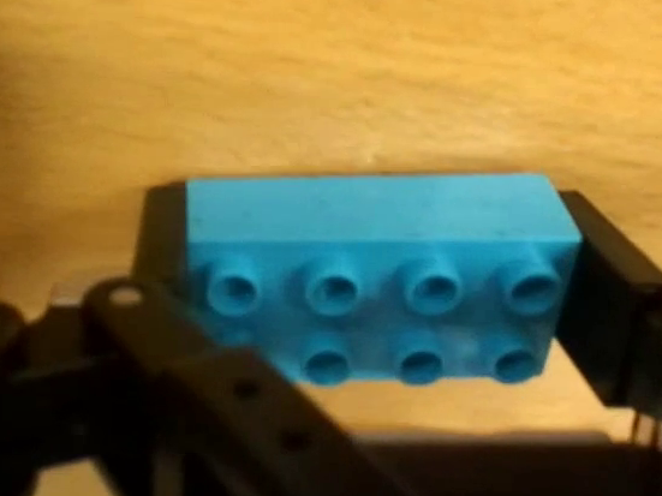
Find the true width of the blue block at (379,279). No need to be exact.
The breadth of the blue block at (379,279) is about 4 cm.
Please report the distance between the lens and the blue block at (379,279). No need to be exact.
From the lens, the blue block at (379,279) is about 14 cm away.
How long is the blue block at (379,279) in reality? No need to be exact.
The physical length of the blue block at (379,279) comes to roughly 7 cm.
